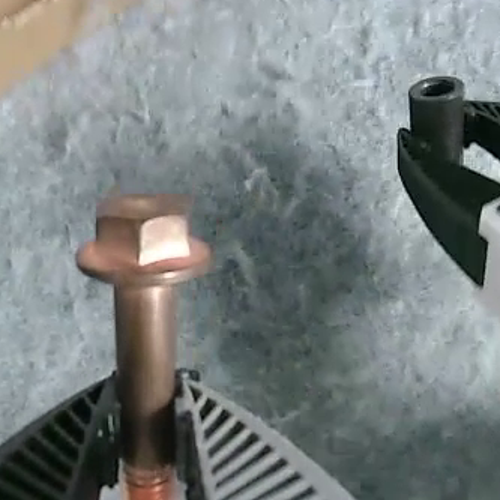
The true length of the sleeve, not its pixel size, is 27 millimetres.
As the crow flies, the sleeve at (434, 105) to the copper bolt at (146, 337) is 166 millimetres.
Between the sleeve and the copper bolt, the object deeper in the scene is the sleeve.
